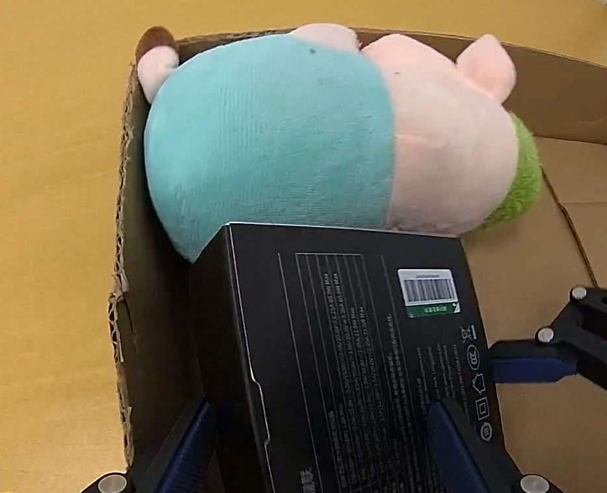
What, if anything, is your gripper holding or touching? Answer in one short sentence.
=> My gripper's fingers are around the black printed box and seem to be holding or touching it.
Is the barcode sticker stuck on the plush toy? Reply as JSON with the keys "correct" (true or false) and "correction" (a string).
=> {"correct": false, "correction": "The barcode sticker is on the black box, not on the plush toy."}
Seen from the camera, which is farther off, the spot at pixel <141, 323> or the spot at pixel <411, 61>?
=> the spot at pixel <411, 61>
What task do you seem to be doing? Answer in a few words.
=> Moving items into or out of a cardboard box.
